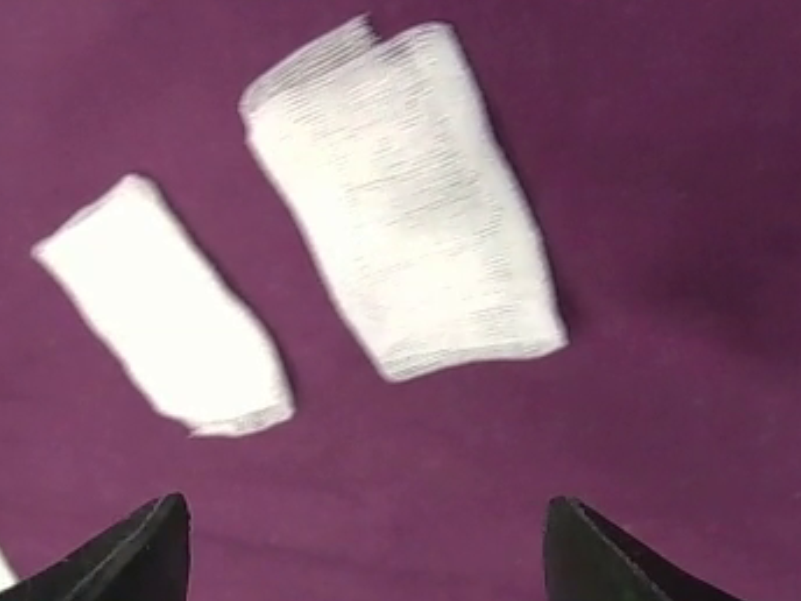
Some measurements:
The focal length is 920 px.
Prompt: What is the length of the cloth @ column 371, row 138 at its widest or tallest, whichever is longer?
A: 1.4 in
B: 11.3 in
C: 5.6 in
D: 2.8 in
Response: D

